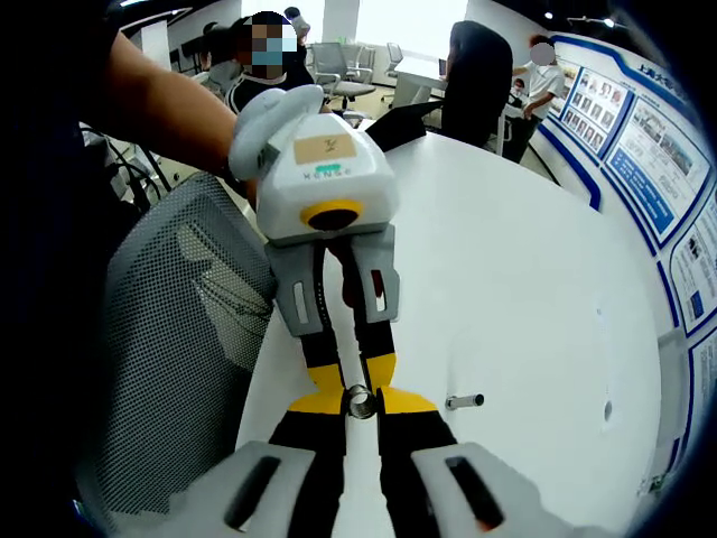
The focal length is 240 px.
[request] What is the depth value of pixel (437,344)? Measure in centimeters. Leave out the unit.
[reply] 25.5
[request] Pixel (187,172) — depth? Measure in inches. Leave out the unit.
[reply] 60.8
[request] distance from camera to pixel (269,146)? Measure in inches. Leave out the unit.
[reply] 3.6
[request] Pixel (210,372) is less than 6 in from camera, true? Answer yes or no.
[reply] no
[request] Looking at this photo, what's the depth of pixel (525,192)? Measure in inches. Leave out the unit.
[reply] 18.3
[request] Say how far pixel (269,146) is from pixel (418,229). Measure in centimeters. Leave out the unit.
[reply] 28.3
